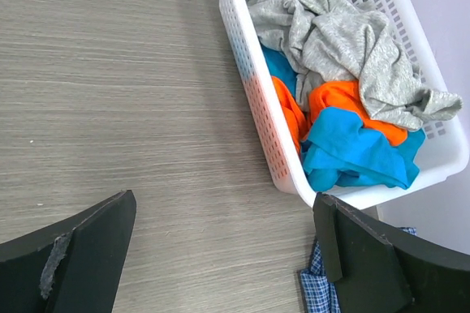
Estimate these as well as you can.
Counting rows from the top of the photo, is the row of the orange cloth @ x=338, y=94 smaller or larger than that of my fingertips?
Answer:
The row number is smaller for the orange cloth @ x=338, y=94.
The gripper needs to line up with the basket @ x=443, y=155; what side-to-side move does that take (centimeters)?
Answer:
26.8 cm right or so.
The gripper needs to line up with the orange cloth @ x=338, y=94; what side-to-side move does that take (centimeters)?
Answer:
11.2 cm right or so.
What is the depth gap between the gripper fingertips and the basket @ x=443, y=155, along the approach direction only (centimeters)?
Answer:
18.1 cm or so.
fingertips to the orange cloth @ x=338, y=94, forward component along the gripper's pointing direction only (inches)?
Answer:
I'd say 7.1 in.
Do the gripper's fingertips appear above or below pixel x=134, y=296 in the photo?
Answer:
The gripper's fingertips appear above pixel x=134, y=296 in the photo.
